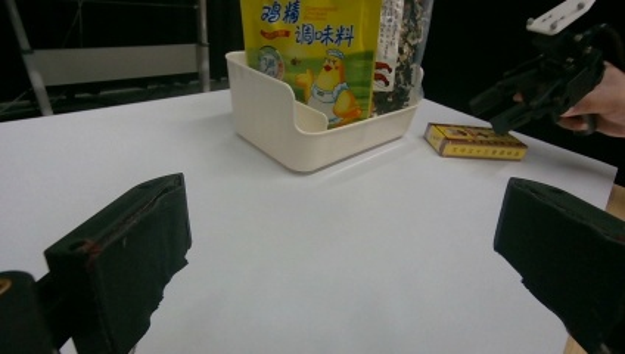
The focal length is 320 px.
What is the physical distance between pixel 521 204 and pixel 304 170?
0.253 metres

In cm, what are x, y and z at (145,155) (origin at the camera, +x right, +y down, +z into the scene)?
(-17.0, -2.2, 32.4)

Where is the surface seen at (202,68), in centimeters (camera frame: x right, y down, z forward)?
(-61.0, -60.5, 177.1)

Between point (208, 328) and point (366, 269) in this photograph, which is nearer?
point (208, 328)

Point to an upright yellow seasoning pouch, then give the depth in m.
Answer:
(313, 50), 0.324 m

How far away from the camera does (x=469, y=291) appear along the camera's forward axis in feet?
0.760

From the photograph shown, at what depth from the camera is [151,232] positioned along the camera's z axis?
0.070 m

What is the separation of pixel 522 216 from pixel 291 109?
0.232m

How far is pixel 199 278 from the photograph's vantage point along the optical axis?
0.687 feet

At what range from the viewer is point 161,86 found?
212.9 cm

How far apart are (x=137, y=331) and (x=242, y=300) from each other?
0.142 meters

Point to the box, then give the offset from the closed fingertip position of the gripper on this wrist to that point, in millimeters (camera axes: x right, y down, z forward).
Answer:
[475,140], offset (203, -56, 304)

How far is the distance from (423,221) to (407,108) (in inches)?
6.57

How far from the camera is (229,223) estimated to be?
10.13 inches

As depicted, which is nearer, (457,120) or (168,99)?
(168,99)

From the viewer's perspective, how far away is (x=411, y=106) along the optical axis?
0.411 metres

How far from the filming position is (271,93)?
0.985 ft

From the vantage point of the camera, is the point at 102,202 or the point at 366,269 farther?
the point at 102,202

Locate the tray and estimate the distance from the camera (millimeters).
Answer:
(295, 126), 295 millimeters

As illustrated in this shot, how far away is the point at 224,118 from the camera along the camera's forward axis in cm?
42.5
